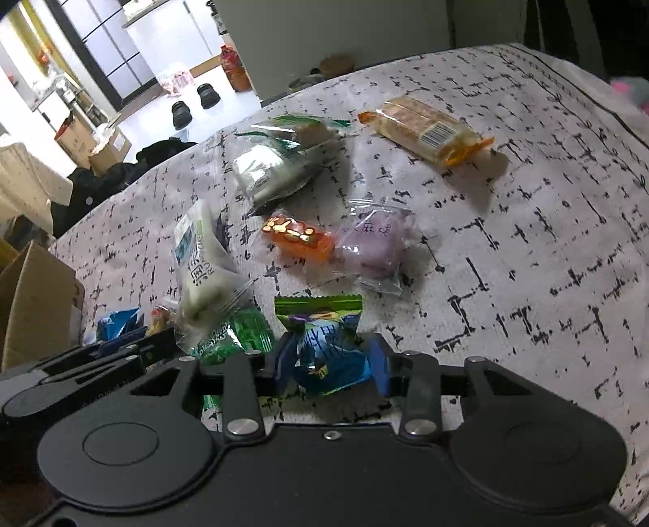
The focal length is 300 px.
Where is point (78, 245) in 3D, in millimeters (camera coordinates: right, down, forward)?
(-375, -33, 329)

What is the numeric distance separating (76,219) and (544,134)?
1540 millimetres

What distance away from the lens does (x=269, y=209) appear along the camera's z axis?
23.9 centimetres

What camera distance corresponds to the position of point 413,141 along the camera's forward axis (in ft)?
0.672

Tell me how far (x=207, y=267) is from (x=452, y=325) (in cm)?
14.8

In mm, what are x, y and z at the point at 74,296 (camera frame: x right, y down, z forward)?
(-296, 34, 252)

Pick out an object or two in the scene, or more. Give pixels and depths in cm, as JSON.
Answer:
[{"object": "long biscuit pack", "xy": [424, 128], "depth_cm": 19.8}, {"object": "orange packet", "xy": [298, 237], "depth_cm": 19.0}, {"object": "blue-and-green packet", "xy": [325, 345], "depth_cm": 12.7}]

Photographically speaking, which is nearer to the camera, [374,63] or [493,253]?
[493,253]

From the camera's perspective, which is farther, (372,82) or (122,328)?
(372,82)

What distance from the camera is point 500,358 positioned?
139mm

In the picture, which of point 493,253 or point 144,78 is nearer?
point 493,253

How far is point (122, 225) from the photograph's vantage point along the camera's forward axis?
30.7cm

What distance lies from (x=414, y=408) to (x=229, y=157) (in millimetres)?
305

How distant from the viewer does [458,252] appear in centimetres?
17.6

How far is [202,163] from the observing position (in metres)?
0.306

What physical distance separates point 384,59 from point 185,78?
4.928 ft

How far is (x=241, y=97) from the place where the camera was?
1.358 m

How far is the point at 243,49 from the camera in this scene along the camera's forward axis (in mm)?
923
